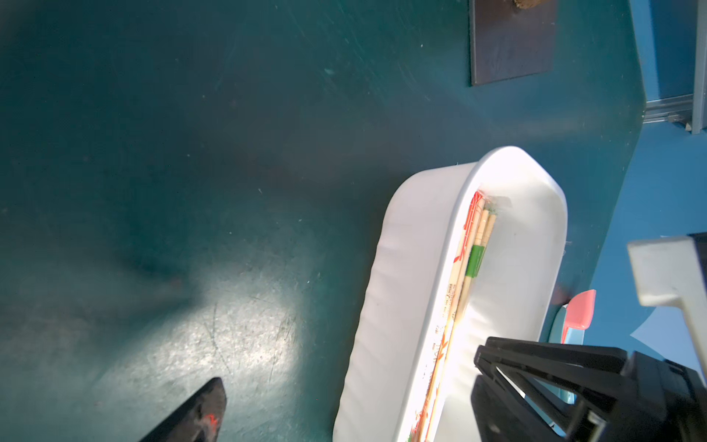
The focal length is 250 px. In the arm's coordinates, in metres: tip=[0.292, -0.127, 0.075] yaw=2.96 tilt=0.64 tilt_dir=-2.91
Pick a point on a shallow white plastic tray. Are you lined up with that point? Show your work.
Shallow white plastic tray: at (425, 214)
Spot straight below the gripper: (291, 303)
Gap right in the image ≈ 0.060 m
Gap up in the image ≈ 0.050 m
Image right, in the arm's axes = (cos(yaw), sin(yaw)) = (cos(2.96), sin(2.96)) = (-0.984, 0.181)
Image up, in the arm's axes = (-sin(yaw), cos(yaw)) = (-0.181, -0.984)
Move = gap right × image right + gap up × image up = 0.060 × (-0.984, 0.181) + 0.050 × (-0.181, -0.984) = (-0.068, -0.038) m
Goal = tip + move = (0.292, -0.127) + (-0.068, -0.038) = (0.224, -0.165) m
Length of the move = √((-0.068)² + (-0.038)²) = 0.078 m
Lined up (within 0.02 m)? 0.078 ≥ 0.02, so no
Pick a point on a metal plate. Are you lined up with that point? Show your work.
Metal plate: at (512, 32)
Spot straight below the gripper: (291, 303)
Gap right in the image ≈ 0.200 m
Gap up in the image ≈ 0.176 m
Image right, in the arm's axes = (cos(yaw), sin(yaw)) = (cos(2.96), sin(2.96)) = (-0.984, 0.181)
Image up, in the arm's axes = (-sin(yaw), cos(yaw)) = (-0.181, -0.984)
Move = gap right × image right + gap up × image up = 0.200 × (-0.984, 0.181) + 0.176 × (-0.181, -0.984) = (-0.229, -0.137) m
Goal = tip + move = (0.292, -0.127) + (-0.229, -0.137) = (0.063, -0.264) m
Length of the move = √((-0.229)² + (-0.137)²) = 0.267 m
Lined up (within 0.02 m)? 0.267 ≥ 0.02, so no
